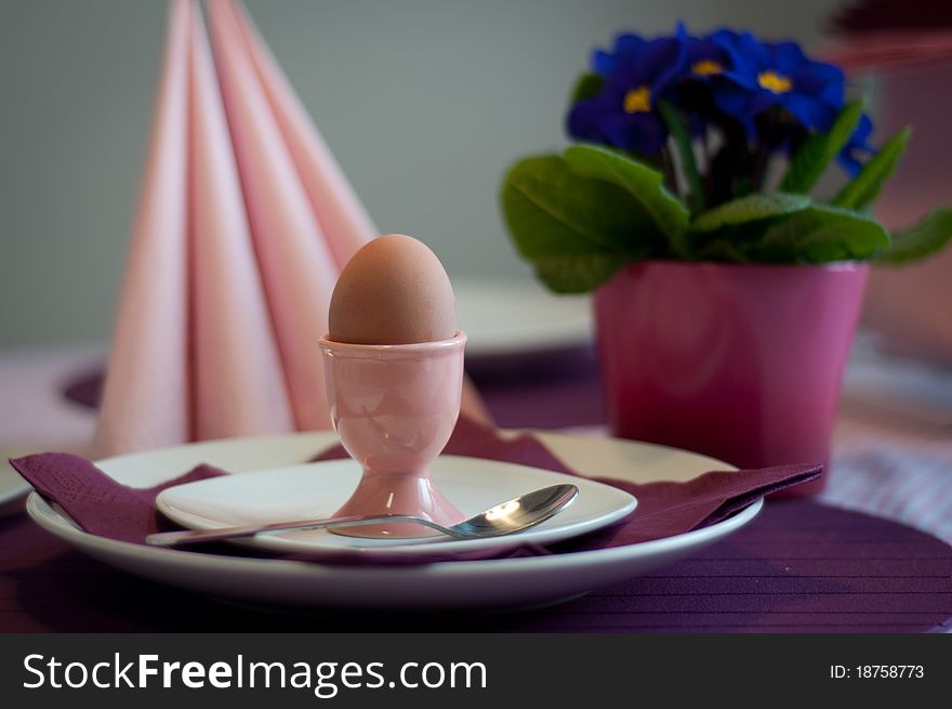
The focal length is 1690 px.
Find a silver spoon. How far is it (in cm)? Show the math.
Position in the image: (463, 530)
Edge pixels: (145, 540), (577, 495)
Span in pixels = √((577 − 145)² + (540 − 495)²) = 434 px
True span ≈ 15.0 cm
Distance from the camera = focal length × true span / span in pixels = 1690 × 15.0 / 434 = 58.4 cm
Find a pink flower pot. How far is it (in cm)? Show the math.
Position in the image: (728, 356)
Edge pixels: (598, 352), (845, 360)
Span in pixels = √((845 − 598)² + (360 − 352)²) = 247 px
True span ≈ 11.0 cm
Distance from the camera = focal length × true span / span in pixels = 1690 × 11.0 / 247 = 75.3 cm
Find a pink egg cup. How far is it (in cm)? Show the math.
Position in the image: (396, 425)
Edge pixels: (392, 345), (398, 536)
Span in pixels = √((398 − 392)² + (536 − 345)²) = 191 px
True span ≈ 6.6 cm
Distance from the camera = focal length × true span / span in pixels = 1690 × 6.6 / 191 = 58.4 cm
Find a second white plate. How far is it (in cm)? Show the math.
Position in the image: (341, 482)
Edge pixels: (156, 504), (633, 501)
Span in pixels = √((633 − 156)² + (504 − 501)²) = 477 px
True span ≈ 17.6 cm
Distance from the camera = focal length × true span / span in pixels = 1690 × 17.6 / 477 = 62.4 cm
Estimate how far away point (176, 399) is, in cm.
75.6
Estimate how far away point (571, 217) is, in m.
0.758
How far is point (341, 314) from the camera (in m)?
0.584
